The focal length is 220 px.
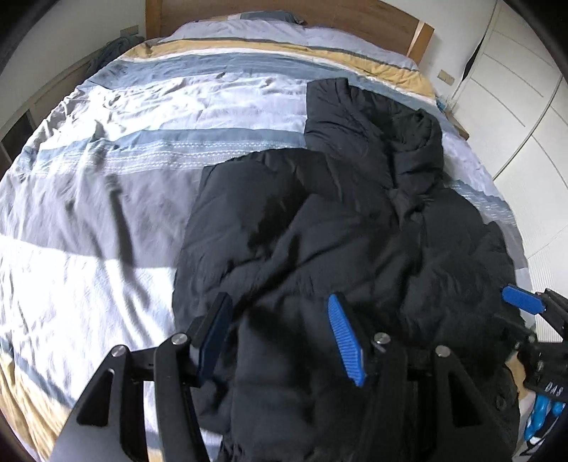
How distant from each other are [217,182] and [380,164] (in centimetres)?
23.5

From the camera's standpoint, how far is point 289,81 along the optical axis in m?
0.497

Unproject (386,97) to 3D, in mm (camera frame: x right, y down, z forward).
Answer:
(251, -340, 396)

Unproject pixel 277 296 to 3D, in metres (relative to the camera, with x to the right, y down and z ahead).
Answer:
(-0.003, 0.038, 0.145)

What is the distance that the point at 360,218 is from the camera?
17.5 cm

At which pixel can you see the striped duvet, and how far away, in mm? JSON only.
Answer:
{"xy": [177, 89], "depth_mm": 415}

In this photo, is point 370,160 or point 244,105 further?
point 244,105

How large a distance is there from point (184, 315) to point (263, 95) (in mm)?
485

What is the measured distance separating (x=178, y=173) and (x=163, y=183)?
0.085 feet

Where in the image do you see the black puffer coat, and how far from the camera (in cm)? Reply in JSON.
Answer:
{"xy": [340, 227], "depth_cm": 16.2}

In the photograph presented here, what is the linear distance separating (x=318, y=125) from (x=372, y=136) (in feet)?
0.284

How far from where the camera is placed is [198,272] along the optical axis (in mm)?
159

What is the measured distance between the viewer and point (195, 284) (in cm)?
15.9

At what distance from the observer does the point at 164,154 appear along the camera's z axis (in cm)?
29.2

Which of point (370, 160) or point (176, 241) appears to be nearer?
point (176, 241)

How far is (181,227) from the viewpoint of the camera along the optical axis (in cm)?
23.8

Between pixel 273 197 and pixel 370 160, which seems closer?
pixel 273 197

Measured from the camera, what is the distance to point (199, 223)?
170 millimetres

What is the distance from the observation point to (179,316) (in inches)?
5.93

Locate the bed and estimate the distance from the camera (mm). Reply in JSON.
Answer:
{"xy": [106, 198], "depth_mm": 227}
